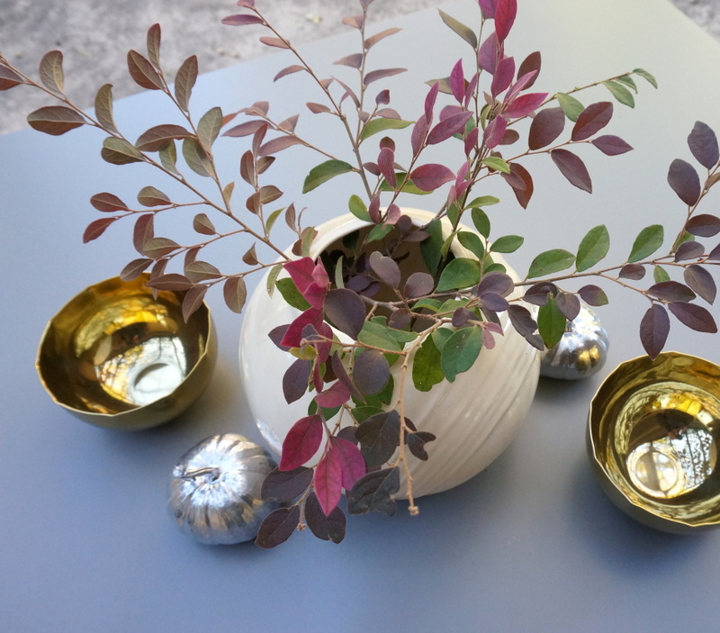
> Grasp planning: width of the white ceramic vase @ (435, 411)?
0.194 m
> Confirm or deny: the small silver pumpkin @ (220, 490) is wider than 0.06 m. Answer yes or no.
Yes
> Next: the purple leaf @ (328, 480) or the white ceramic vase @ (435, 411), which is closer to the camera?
The purple leaf
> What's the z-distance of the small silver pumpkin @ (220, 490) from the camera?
0.754 m
